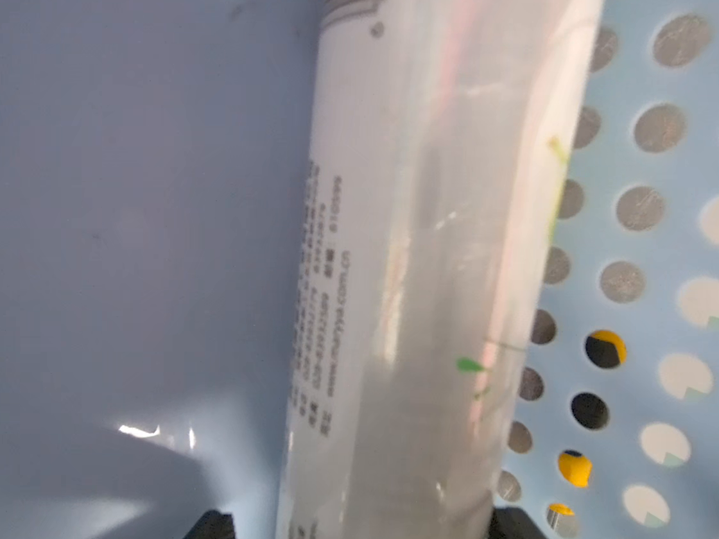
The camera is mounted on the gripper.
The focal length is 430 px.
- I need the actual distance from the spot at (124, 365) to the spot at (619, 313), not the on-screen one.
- Roughly 10.7 centimetres
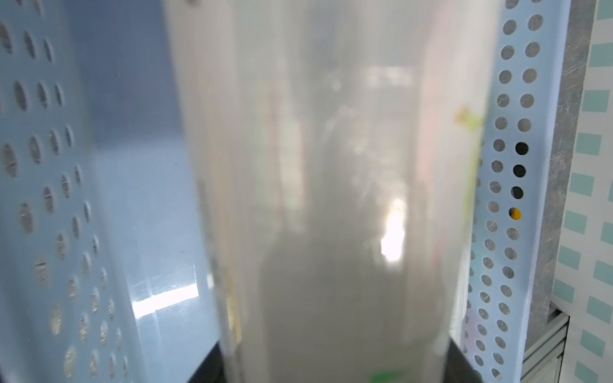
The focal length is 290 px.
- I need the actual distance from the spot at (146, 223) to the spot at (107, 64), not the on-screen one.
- Roughly 7.3 centimetres
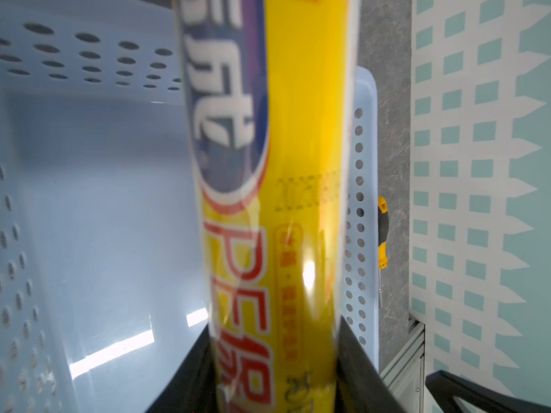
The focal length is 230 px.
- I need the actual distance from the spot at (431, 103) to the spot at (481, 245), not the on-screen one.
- Roughly 27.4 centimetres
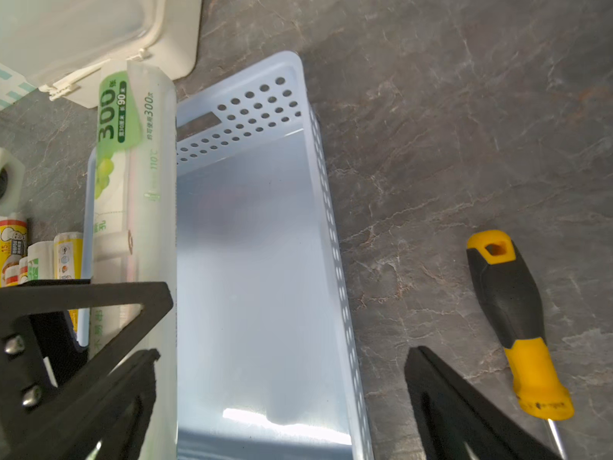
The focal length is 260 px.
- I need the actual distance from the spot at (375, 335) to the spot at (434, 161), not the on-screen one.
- Roughly 14.7 centimetres
